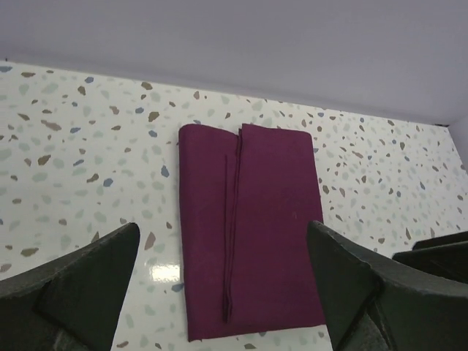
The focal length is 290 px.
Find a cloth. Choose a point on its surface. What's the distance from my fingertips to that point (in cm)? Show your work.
Where the fingertips would meet: pixel (222, 225), depth ~ 14.8 cm
Cloth: pixel (249, 199), depth ~ 47.4 cm
Ahead = object depth - fingertip depth = 47.4 - 14.8 = 32.6 cm
Right of the fingertips ~ 2.6 cm
Down from the fingertips ~ 1.1 cm
Total distance = sqrt(ahead**2 + right**2 + down**2) = sqrt(32.6**2 + 2.6**2 + 1.1**2) = 32.7 cm
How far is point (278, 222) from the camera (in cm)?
47.9
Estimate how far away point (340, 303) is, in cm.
10.3
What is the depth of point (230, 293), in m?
0.421
